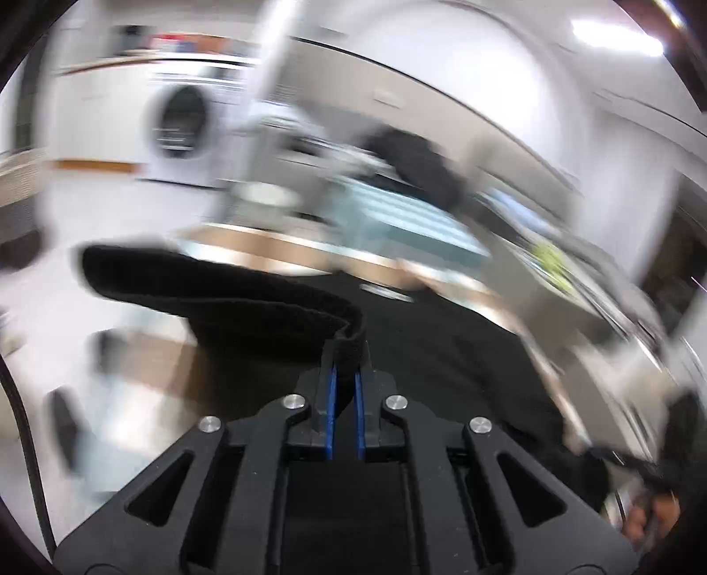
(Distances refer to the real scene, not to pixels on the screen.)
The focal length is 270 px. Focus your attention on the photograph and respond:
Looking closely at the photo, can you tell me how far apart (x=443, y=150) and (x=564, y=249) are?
1.853m

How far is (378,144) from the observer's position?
1.656m

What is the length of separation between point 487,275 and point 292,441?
1.140 m

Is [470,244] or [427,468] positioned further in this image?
[470,244]

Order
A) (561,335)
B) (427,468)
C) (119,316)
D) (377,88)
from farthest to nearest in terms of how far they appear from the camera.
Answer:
(377,88)
(561,335)
(119,316)
(427,468)

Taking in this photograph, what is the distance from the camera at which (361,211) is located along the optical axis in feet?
3.560

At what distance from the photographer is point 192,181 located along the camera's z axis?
157.6 centimetres

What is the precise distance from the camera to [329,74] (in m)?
1.845

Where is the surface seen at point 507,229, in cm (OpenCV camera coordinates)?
(149.5, -43.9, 211.3)

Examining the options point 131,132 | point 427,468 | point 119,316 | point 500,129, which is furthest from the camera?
point 500,129

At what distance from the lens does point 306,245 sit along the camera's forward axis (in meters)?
0.512

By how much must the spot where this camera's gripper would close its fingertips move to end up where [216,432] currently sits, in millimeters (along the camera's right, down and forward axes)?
(-34, 7, -72)

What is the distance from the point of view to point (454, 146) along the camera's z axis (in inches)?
98.55

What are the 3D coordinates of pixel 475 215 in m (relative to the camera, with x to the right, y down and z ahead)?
(1.418, -0.662, 2.599)

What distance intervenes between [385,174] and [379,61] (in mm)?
1330

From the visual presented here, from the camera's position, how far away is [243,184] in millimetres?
1422

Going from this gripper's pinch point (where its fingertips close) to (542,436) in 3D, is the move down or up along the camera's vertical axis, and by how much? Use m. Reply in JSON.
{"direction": "down", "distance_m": 0.141}

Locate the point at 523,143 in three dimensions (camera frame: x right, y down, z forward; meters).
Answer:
(2.280, -1.696, 2.552)

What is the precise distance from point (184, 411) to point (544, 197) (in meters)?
4.489

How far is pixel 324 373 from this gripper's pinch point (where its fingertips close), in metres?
0.043

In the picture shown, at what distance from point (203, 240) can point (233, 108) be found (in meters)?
1.452

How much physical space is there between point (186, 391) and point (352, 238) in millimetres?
948

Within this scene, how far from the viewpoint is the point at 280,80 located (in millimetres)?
1492

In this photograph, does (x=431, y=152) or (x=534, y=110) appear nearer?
(x=431, y=152)

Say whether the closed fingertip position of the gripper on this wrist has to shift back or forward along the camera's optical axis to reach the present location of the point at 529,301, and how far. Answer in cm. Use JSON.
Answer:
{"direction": "forward", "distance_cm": 62.6}

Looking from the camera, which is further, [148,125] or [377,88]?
[377,88]

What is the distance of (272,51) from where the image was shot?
1.266m
